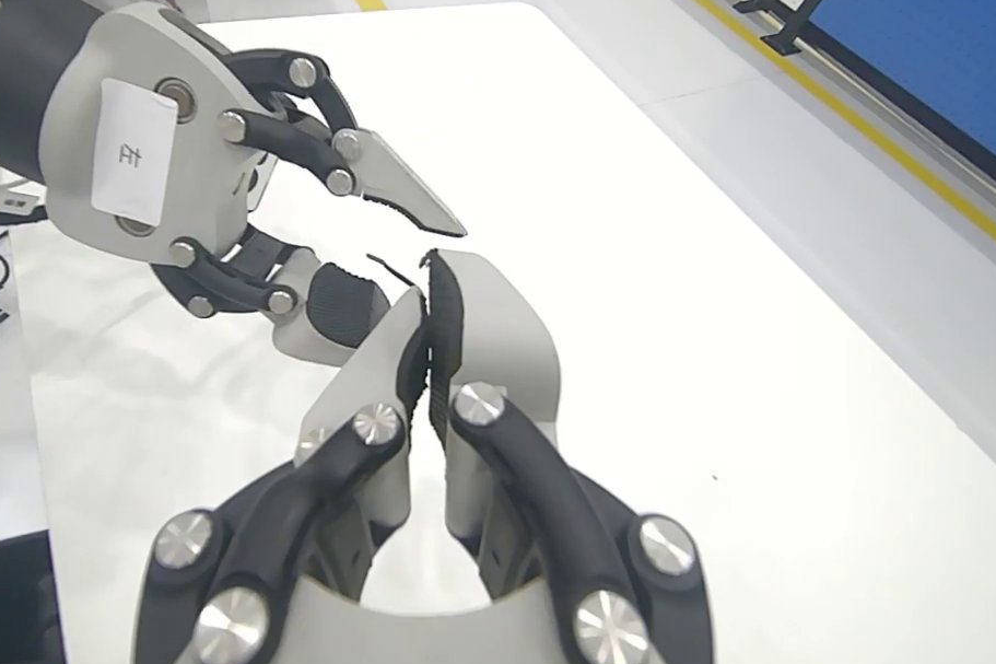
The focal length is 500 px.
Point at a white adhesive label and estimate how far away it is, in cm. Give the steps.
Position in the image: (136, 134)
Edge pixels: (122, 216), (141, 88)
Apparent span = sqrt((141 - 122)^2 + (216 - 88)^2) = 129 px
True span ≈ 3.8 cm
Depth = focal length * true span / apparent span = 500 * 3.8 / 129 = 14.7 cm
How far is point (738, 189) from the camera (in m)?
1.484
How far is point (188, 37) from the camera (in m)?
0.136
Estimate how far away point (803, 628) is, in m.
0.286
